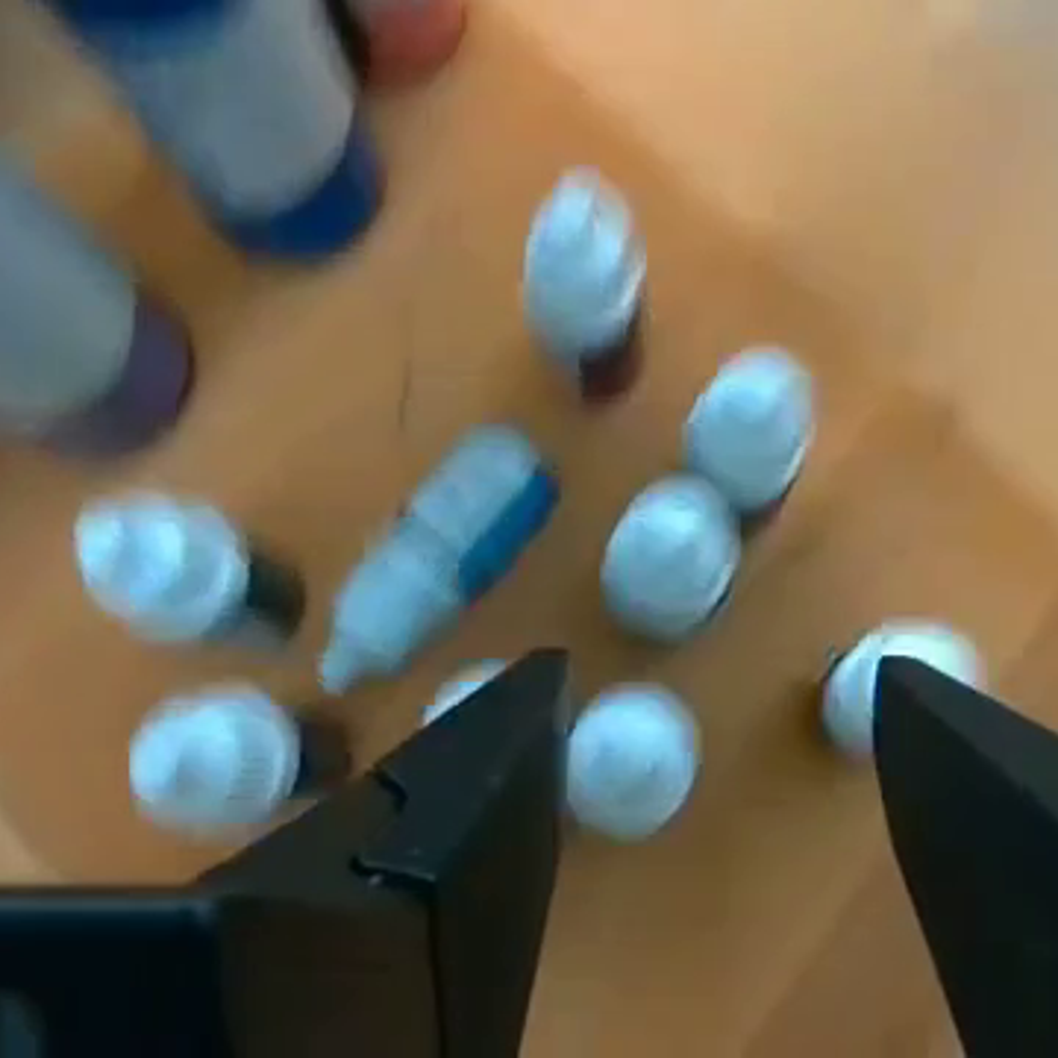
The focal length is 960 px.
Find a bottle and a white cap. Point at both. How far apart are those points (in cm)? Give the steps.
Bottle: pixel (186, 583), depth ≈ 12.7 cm
White cap: pixel (636, 730), depth ≈ 12.2 cm
Offset in the image plane ≈ 6.3 cm
Depth offset = 12.7 - 12.2 = 0.5 cm
Distance = √(offset in the image plane² + depth offset²) = √(6.3² + 0.5²) = 6.3 cm
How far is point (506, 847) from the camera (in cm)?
7.4
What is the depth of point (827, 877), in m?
0.15
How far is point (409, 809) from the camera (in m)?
0.07
